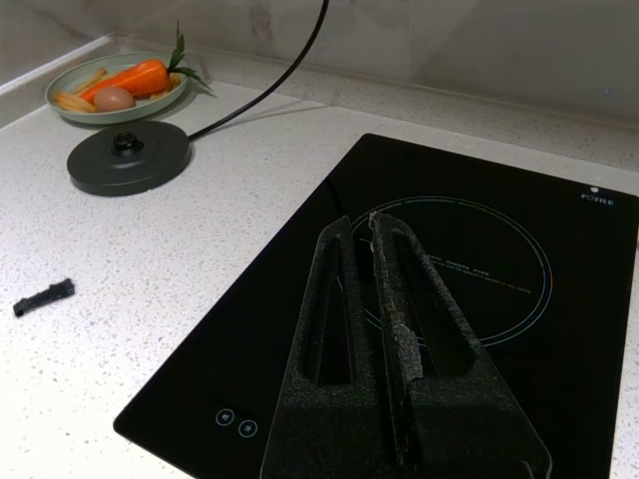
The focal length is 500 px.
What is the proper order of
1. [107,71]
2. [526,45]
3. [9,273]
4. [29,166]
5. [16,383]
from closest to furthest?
1. [16,383]
2. [9,273]
3. [526,45]
4. [29,166]
5. [107,71]

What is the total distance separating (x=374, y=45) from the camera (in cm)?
60.5

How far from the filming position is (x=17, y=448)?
342 mm

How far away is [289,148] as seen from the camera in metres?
0.59

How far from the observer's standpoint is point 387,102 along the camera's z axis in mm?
624

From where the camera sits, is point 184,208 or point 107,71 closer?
point 184,208

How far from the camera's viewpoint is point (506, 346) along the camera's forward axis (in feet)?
1.23

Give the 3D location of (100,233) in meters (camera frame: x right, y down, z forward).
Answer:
(-0.213, -0.006, 0.500)

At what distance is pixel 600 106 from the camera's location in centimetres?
52.2

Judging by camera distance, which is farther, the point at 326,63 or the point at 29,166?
the point at 326,63

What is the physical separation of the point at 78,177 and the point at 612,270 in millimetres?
532

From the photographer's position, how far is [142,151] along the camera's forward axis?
0.58 m

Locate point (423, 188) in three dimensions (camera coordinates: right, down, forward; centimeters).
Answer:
(10.7, -5.2, 51.5)

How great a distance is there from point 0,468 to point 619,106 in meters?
0.62

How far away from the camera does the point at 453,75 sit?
579mm

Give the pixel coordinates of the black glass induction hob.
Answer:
(452, 274)

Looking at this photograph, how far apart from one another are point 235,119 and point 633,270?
47.4cm

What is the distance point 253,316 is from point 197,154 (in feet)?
0.86
